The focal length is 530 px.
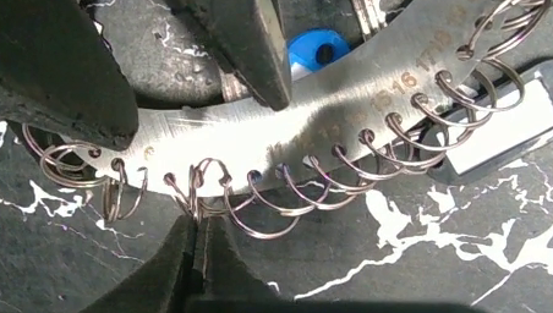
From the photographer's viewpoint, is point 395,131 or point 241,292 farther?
point 395,131

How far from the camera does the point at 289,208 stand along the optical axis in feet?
0.543

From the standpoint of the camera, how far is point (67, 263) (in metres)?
0.182

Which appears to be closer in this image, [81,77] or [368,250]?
[81,77]

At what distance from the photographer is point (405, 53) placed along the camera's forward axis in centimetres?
14.5

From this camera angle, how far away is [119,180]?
0.531ft

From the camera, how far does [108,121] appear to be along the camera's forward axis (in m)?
0.106

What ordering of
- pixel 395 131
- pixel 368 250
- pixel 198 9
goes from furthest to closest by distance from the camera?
1. pixel 368 250
2. pixel 395 131
3. pixel 198 9

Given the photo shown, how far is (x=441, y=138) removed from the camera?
0.151 metres

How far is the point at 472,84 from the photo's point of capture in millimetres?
149

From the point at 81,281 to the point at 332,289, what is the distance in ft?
0.289

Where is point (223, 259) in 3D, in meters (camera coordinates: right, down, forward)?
(-0.011, 0.021, 0.105)

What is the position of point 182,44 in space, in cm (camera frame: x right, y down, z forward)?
(-2.8, -3.3, 15.7)

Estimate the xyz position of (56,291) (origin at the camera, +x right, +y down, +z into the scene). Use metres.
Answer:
(-0.080, 0.049, 0.185)

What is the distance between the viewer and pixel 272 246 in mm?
172

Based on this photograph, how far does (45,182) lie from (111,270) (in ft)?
0.125

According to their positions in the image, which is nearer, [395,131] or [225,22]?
[225,22]

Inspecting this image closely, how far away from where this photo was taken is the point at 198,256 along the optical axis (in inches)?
4.25

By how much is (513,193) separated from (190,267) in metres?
0.104

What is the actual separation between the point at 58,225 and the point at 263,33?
5.10 inches

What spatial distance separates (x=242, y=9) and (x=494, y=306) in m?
0.139

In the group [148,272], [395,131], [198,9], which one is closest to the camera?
[198,9]
